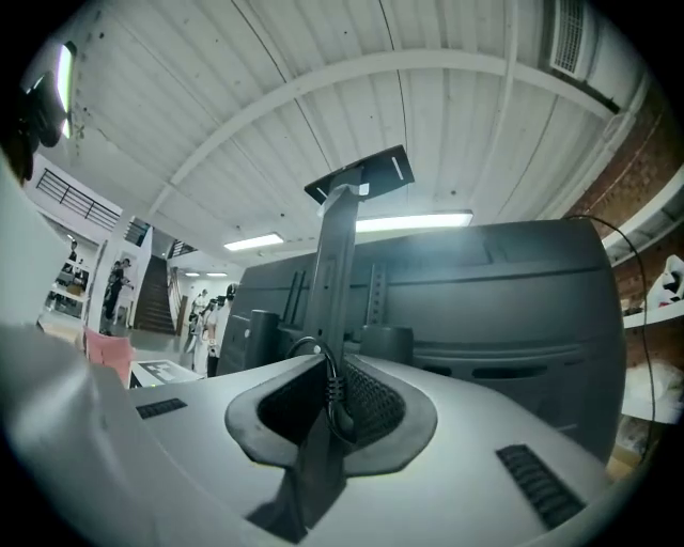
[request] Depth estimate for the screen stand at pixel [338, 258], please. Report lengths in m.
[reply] 0.253 m
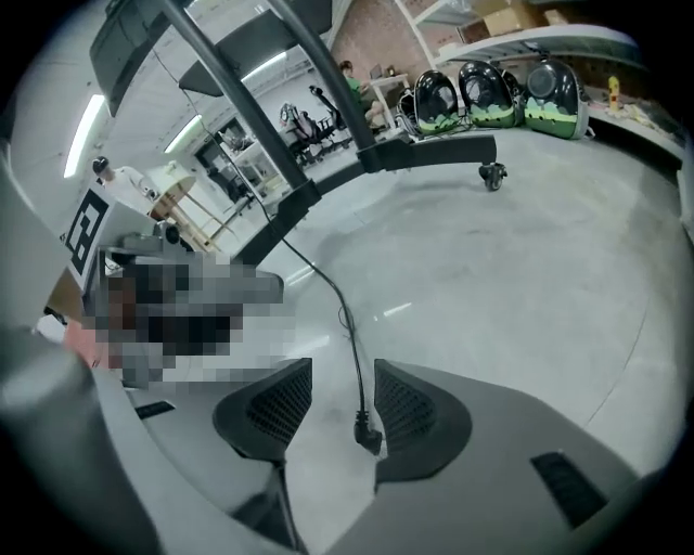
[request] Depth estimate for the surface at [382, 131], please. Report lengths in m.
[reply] 2.037 m
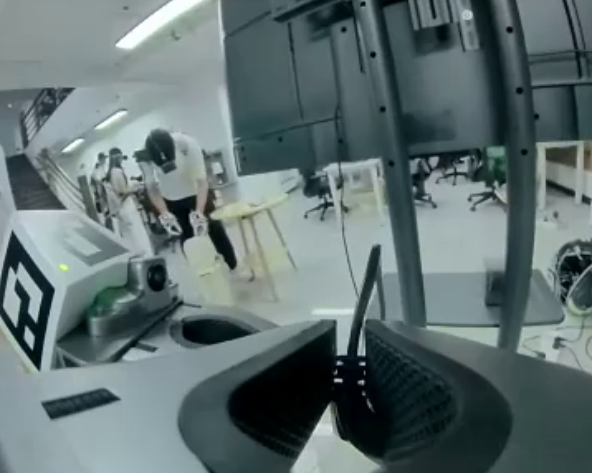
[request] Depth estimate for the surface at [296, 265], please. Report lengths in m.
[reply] 2.455 m
